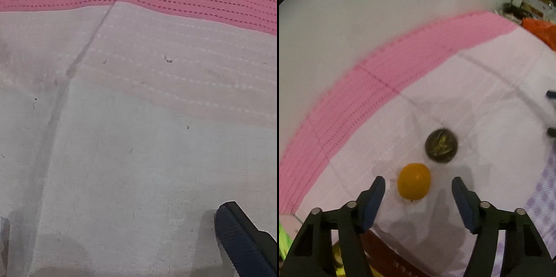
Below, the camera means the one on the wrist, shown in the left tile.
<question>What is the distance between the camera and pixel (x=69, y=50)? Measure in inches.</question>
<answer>7.4 in.</answer>
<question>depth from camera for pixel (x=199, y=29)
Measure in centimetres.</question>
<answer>21.4 cm.</answer>
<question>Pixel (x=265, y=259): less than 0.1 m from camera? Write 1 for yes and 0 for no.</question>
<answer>1</answer>
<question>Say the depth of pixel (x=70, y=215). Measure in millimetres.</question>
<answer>111 mm.</answer>
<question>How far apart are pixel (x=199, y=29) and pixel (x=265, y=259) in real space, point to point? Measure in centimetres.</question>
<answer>19.9 cm.</answer>
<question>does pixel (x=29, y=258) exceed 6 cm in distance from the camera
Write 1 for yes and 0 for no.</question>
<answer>1</answer>
